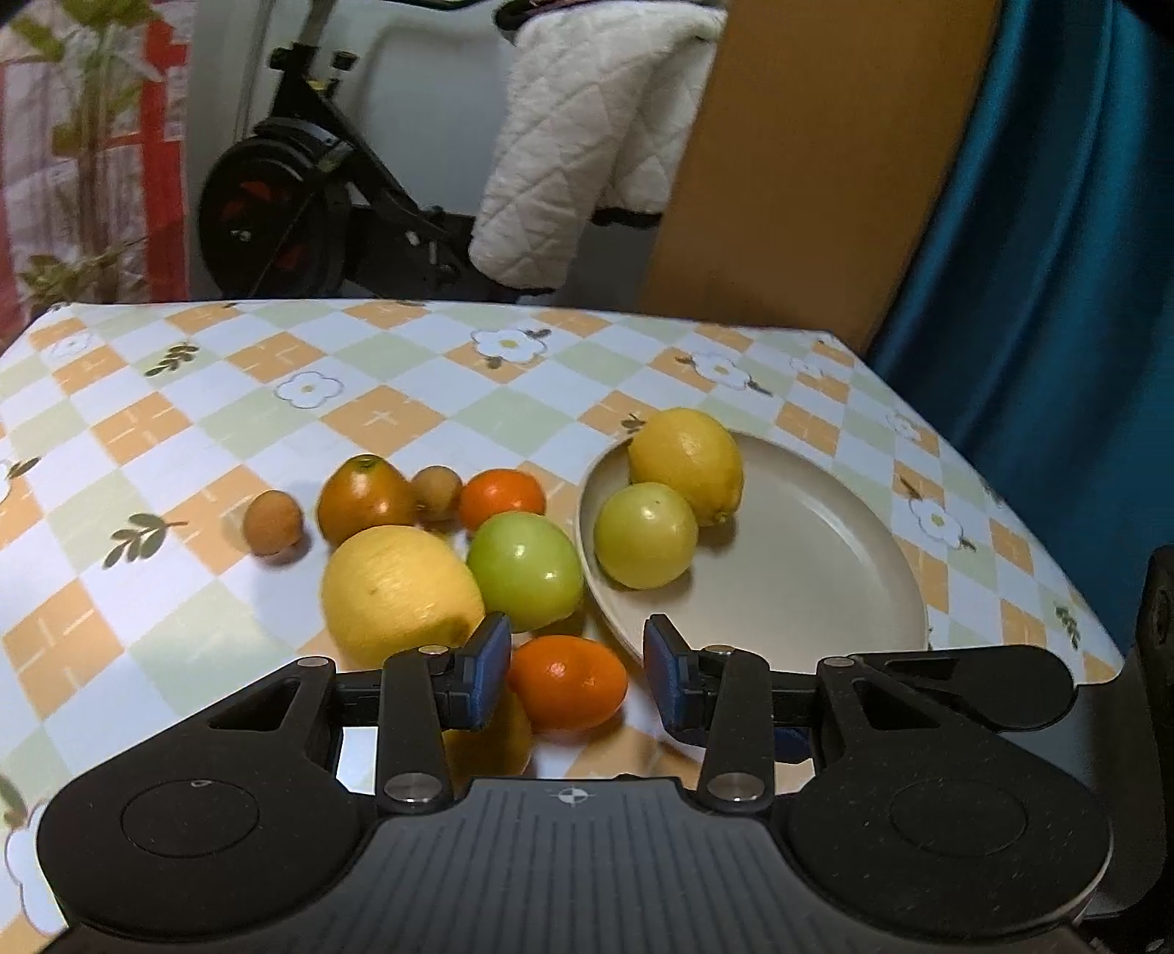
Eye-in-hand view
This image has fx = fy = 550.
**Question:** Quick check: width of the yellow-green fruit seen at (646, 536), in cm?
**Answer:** Something like 4.6 cm.

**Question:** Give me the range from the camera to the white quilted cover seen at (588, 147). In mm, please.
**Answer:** Somewhere near 648 mm.

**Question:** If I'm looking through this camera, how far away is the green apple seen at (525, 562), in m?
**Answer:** 0.203 m or so.

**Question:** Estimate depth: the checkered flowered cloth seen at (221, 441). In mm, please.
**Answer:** Looks like 259 mm.

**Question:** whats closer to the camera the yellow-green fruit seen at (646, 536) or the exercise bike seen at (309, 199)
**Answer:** The yellow-green fruit.

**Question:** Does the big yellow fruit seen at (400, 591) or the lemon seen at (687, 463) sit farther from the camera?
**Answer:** That's the lemon.

